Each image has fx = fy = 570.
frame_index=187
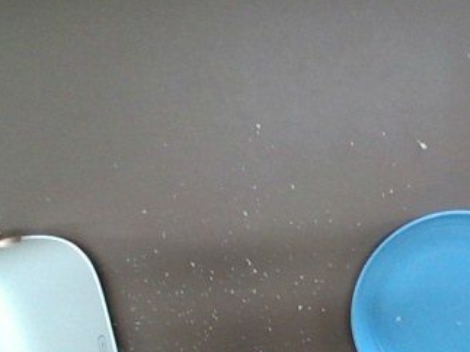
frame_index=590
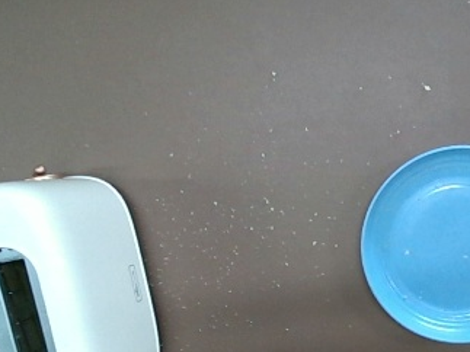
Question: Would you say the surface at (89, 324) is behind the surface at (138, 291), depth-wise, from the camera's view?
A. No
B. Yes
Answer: A

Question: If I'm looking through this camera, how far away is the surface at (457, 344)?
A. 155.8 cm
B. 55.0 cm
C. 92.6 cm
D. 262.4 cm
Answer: B

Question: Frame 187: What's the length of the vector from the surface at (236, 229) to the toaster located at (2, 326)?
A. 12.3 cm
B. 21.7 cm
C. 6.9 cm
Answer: B

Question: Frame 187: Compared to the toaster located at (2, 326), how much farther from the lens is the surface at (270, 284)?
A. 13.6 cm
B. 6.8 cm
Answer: A

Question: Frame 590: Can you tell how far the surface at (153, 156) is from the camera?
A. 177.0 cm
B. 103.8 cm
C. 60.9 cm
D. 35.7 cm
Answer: C

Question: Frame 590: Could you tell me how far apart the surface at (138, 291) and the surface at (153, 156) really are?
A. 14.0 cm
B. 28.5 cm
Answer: A

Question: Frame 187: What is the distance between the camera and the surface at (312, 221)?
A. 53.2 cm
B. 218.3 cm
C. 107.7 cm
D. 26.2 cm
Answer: A

